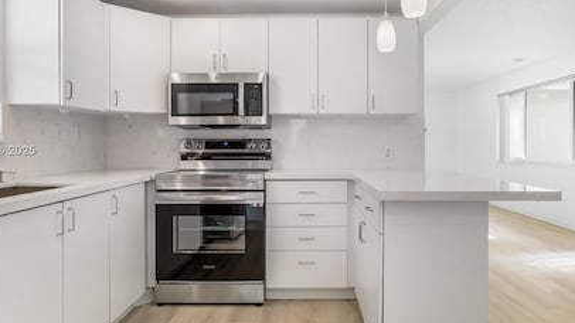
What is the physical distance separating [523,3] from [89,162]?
13.0 feet

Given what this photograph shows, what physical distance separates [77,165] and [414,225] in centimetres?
259

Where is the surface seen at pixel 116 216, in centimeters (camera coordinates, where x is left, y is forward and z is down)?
(100, 251, 32)

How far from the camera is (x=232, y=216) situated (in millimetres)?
2945

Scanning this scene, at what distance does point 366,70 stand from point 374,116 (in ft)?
1.44

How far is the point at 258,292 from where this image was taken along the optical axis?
2.95 meters

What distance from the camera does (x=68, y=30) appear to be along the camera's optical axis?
2.60m

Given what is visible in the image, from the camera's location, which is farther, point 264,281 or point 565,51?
point 565,51

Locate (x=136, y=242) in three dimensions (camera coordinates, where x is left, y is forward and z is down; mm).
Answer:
(986, 2797, 533)

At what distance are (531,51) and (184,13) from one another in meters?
4.56

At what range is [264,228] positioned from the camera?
2954 mm

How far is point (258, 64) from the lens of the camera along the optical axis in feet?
10.8

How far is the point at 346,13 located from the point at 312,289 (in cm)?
233

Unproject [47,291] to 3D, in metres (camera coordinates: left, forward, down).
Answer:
(1.01, 1.82, 0.55)

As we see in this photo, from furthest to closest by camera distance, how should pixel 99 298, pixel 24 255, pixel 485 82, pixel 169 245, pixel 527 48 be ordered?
1. pixel 485 82
2. pixel 527 48
3. pixel 169 245
4. pixel 99 298
5. pixel 24 255

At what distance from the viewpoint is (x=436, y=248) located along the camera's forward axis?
1818mm

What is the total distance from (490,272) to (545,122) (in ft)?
13.0

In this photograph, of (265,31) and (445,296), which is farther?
(265,31)

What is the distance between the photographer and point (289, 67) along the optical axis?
10.8ft

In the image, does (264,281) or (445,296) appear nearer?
(445,296)

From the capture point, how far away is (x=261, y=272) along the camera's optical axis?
9.66ft

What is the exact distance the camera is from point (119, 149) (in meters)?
3.67

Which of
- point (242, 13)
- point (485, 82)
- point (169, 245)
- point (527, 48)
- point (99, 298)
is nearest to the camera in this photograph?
point (99, 298)
